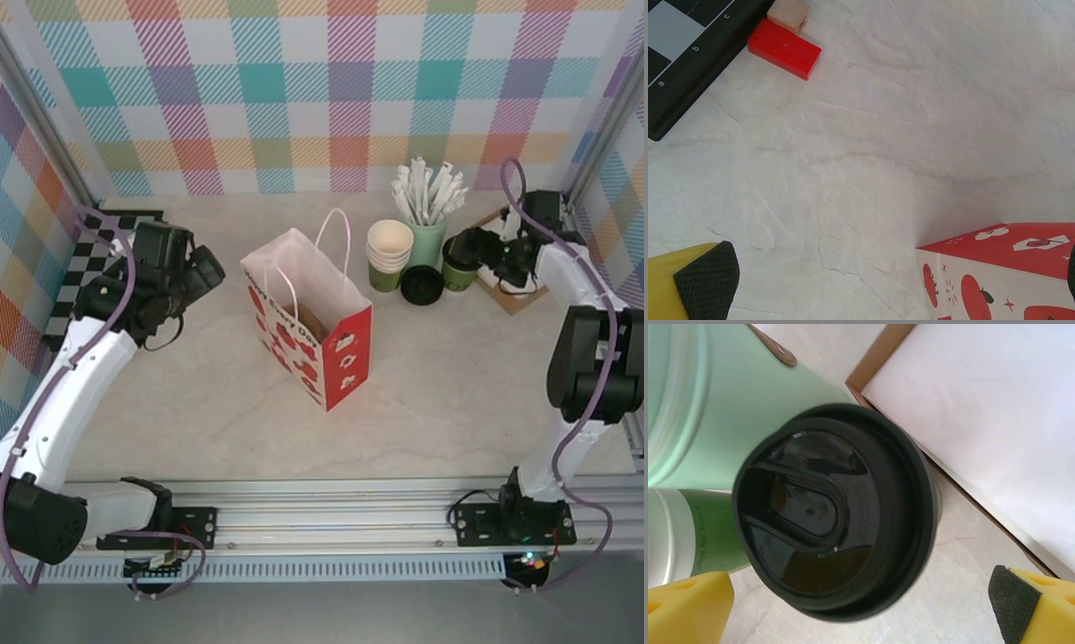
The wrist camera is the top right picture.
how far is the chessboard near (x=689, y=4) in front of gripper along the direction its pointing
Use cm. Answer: 24.0 centimeters
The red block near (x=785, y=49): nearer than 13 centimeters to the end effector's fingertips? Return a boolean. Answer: False
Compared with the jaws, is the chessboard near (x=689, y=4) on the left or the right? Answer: Left
